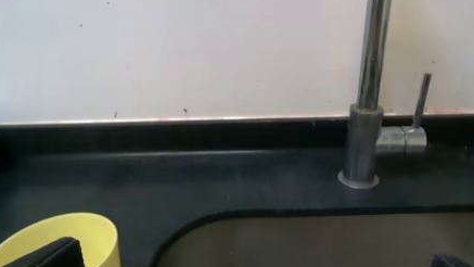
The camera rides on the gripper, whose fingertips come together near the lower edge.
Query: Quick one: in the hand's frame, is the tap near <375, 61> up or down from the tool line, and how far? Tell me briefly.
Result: Shift 2.6 cm down.
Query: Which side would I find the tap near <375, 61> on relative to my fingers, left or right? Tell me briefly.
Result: Pretty sure it's right.
